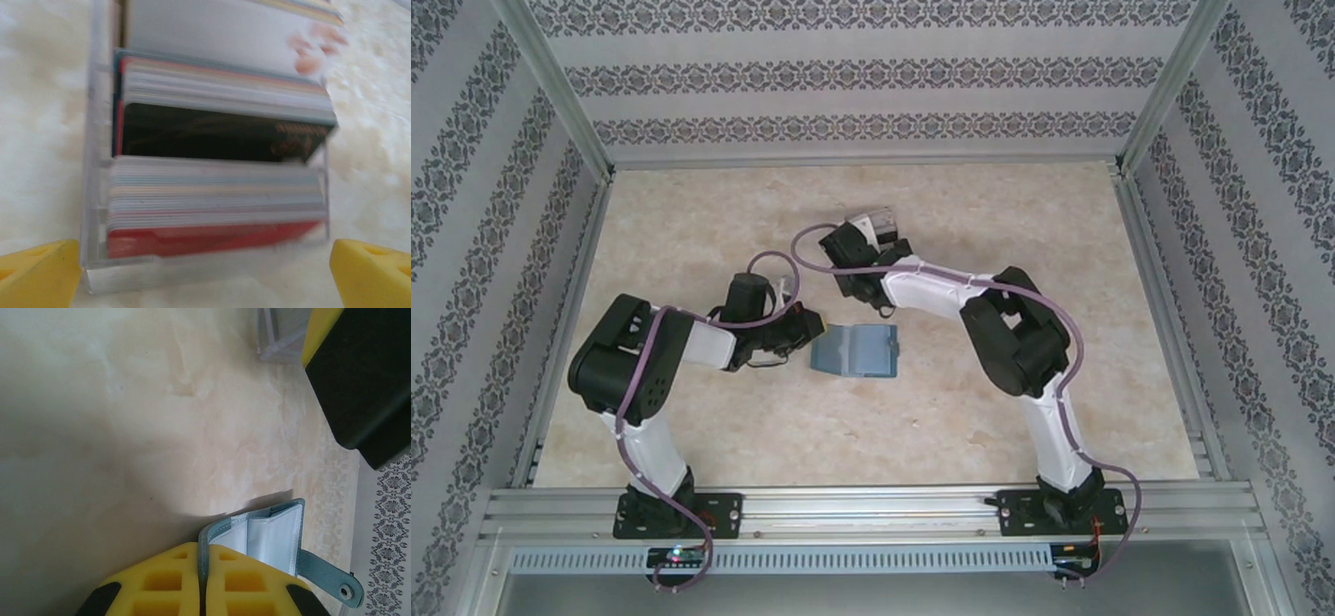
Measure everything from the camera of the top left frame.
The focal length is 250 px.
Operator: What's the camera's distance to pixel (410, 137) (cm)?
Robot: about 22.6 cm
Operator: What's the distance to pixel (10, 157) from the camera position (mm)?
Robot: about 120 mm
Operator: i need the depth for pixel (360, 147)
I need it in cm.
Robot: about 20.1 cm
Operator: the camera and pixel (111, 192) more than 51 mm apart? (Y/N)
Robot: Y
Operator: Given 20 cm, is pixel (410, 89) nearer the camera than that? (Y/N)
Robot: N
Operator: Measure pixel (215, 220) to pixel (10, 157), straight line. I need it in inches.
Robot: about 4.2 in
